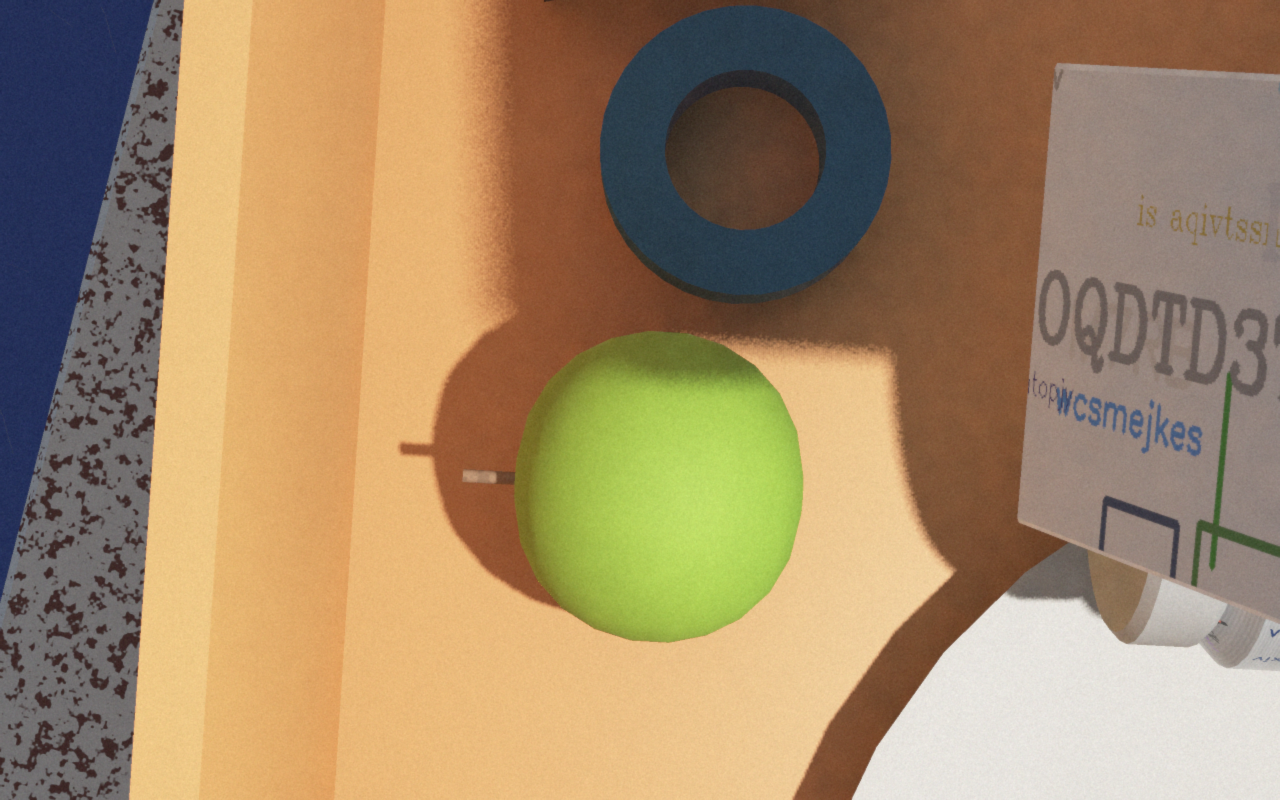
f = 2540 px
How far from the camera would you say the spot at pixel (806, 224) is? Report lengths in metres. Leave out the unit.

0.50

Please give distance of the spot at pixel (480, 209) from the spot at pixel (806, 224). Report lengths in metres. Leave out the unit.

0.07

How far away from the viewer does the spot at pixel (1023, 399) sit? Report lengths in metres. Leave out the unit.

0.52

In this image, is the spot at pixel (480, 209) over 1 metre away from the camera? Write 1 for yes and 0 for no.

0

For this image, determine the depth of the spot at pixel (1004, 798). Report lengths in metres. Leave out the unit.

0.50

